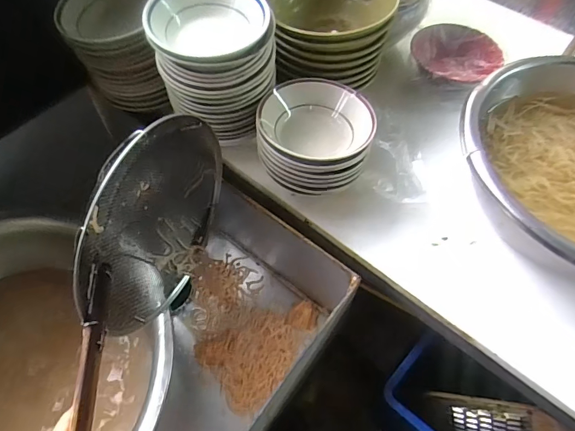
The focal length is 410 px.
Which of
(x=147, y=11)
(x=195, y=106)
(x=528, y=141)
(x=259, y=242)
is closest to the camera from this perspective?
(x=147, y=11)

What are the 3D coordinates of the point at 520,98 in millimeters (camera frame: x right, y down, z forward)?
(391, -196, 707)

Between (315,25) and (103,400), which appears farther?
(315,25)

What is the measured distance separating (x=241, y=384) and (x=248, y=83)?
18.99 inches

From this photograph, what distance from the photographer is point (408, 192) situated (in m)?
0.642

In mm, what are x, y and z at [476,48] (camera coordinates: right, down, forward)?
(364, -323, 811)

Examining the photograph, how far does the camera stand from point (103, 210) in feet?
1.589

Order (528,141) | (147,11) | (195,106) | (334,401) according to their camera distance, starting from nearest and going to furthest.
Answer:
1. (147,11)
2. (195,106)
3. (528,141)
4. (334,401)

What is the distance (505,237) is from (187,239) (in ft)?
1.581

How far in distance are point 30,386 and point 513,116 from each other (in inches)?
35.85

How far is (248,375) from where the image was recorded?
2.292 feet

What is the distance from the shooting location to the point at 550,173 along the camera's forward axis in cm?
63.6

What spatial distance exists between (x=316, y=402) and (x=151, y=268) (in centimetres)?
80.7

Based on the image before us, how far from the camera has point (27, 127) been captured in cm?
72.3

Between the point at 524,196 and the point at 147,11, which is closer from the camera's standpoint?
the point at 147,11

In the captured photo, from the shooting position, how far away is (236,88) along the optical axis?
1.901 ft

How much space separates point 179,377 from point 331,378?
607 millimetres

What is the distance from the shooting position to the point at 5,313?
691mm

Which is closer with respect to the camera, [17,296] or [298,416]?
[17,296]

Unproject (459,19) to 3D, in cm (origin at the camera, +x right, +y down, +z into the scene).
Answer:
(35.6, -40.4, 86.6)

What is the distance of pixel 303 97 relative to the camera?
2.143ft

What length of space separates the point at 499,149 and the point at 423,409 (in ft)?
1.511

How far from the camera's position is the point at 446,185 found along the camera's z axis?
657 millimetres
